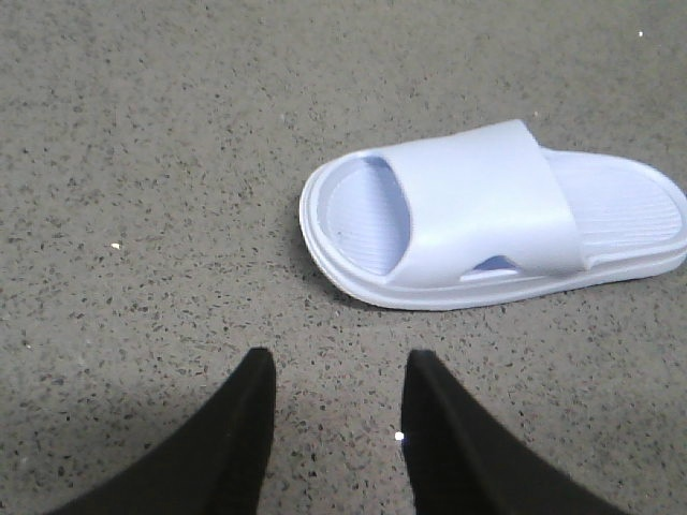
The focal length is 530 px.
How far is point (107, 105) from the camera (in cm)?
29.6
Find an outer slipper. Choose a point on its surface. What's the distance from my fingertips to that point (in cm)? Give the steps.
Where the fingertips would meet: pixel (342, 386), depth ~ 11.6 cm
Outer slipper: pixel (480, 217), depth ~ 24.7 cm
Forward = object depth - fingertip depth = 24.7 - 11.6 = 13.1 cm
Right of the fingertips ~ 6.4 cm
Down from the fingertips ~ -4.2 cm
Total distance = sqrt(forward**2 + right**2 + down**2) = sqrt(13.1**2 + 6.4**2 + (-4.2)**2) = 15.2 cm
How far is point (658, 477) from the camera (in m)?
0.25
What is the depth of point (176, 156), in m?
0.29
